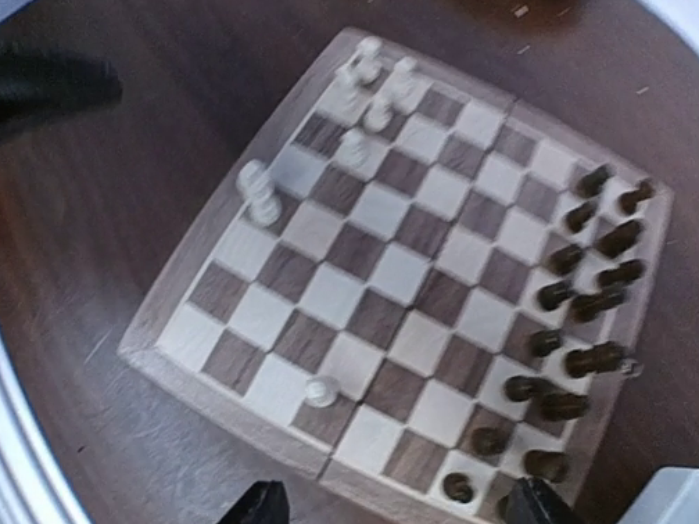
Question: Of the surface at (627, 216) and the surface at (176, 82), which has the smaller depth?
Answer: surface at (627, 216)

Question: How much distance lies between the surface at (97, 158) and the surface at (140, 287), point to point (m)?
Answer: 0.12

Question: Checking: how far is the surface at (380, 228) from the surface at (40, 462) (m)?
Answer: 0.28

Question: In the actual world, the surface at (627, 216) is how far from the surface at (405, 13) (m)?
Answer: 0.26

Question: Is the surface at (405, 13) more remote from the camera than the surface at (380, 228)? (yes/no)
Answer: Yes.

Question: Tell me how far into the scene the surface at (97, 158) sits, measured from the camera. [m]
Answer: 0.33

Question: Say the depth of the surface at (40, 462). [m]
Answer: 0.26

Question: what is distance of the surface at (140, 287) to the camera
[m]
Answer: 0.30

